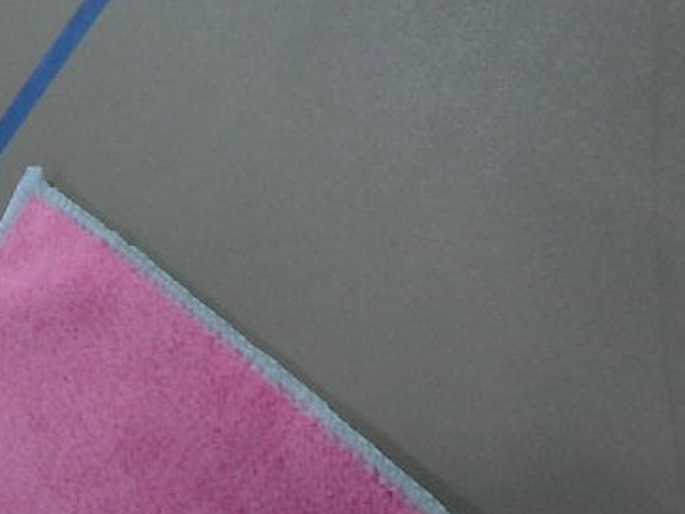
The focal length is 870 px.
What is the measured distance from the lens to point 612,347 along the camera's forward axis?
194 millimetres

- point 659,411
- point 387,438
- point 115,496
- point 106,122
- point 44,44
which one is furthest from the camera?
point 44,44

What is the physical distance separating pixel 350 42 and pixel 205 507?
0.134 m

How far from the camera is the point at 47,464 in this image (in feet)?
0.844

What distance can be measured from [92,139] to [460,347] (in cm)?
14.6

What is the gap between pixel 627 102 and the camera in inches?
8.11

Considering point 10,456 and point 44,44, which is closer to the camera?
point 10,456

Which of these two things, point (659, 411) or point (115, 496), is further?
point (115, 496)

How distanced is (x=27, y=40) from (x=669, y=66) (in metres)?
0.220

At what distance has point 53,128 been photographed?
0.297m

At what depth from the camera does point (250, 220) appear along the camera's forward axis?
0.819ft

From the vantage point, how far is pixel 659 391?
187 millimetres

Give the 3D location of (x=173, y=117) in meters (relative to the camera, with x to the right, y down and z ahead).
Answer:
(-0.052, -0.043, 0.273)

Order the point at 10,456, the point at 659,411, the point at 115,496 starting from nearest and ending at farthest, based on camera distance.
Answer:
the point at 659,411
the point at 115,496
the point at 10,456

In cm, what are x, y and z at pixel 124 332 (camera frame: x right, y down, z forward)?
(-6.4, 2.2, 25.8)

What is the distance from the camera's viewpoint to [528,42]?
0.729ft

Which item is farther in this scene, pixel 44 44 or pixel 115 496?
pixel 44 44

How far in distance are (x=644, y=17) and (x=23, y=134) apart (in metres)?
0.206

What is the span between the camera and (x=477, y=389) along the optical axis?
0.206 m

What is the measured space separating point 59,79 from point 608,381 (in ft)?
0.688

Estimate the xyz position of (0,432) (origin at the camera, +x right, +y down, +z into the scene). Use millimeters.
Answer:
(-104, 54, 270)

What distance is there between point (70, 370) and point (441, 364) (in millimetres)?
118

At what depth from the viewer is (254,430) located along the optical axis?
229 millimetres
